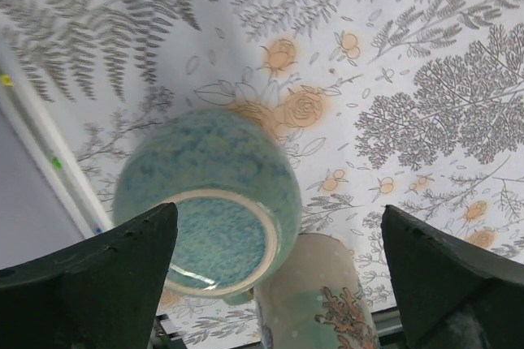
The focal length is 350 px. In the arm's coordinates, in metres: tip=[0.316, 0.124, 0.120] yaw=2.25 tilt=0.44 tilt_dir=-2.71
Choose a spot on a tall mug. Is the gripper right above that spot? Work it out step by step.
Tall mug: pixel (317, 326)
Where the gripper would land: (271, 184)
Error right in the picture ≈ 0.028 m
Error up in the picture ≈ -0.106 m
Picture right, in the arm's axes = (cos(yaw), sin(yaw)) = (cos(2.25), sin(2.25)) = (-0.628, 0.778)
Picture up, in the arm's axes = (-sin(yaw), cos(yaw)) = (-0.778, -0.628)
Move = error right × picture right + error up × picture up = 0.028 × (-0.628, 0.778) + (-0.106) × (-0.778, -0.628) = (0.065, 0.088) m
Target = tip + move = (0.316, 0.124) + (0.065, 0.088) = (0.381, 0.212) m
Length of the move = √(0.065² + 0.088²) = 0.109 m
Lined up (within 0.02 m)? 0.109 ≥ 0.02, so no
